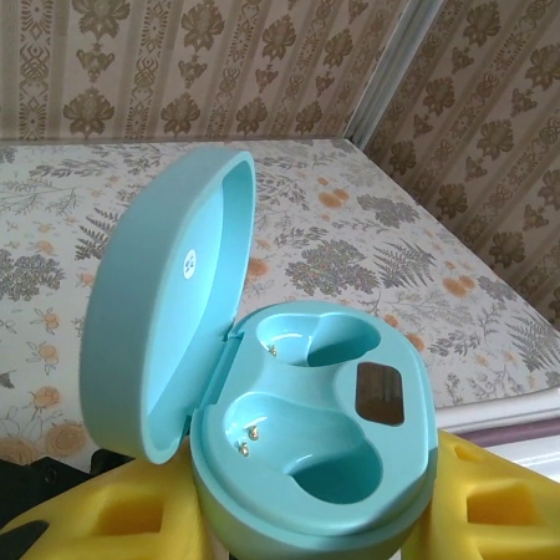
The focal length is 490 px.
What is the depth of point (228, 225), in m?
0.098
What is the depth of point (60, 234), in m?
0.506
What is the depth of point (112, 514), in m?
0.068
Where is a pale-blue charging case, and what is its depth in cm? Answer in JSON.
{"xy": [264, 411], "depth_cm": 8.0}
